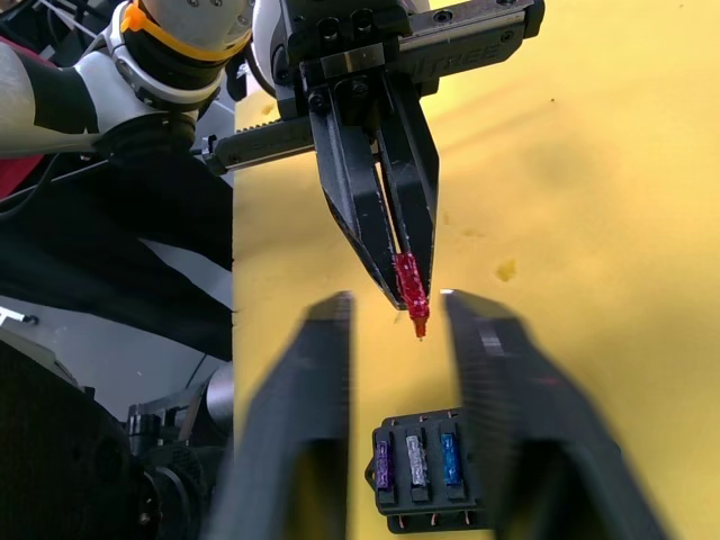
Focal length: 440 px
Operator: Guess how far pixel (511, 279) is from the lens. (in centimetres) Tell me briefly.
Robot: Along the camera's viewing axis, pixel (511, 279) is 23.2 cm out.
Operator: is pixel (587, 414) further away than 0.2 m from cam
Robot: No
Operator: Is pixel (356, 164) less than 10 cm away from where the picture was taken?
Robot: No
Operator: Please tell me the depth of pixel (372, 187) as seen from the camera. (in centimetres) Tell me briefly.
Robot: Pixel (372, 187) sits 13.4 cm from the camera.
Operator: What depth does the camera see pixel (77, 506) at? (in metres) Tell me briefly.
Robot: From the viewpoint of this photo, pixel (77, 506) is 0.248 m away.
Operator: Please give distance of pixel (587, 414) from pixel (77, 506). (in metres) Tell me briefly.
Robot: A string stretched from pixel (587, 414) to pixel (77, 506) would measure 0.291 m.
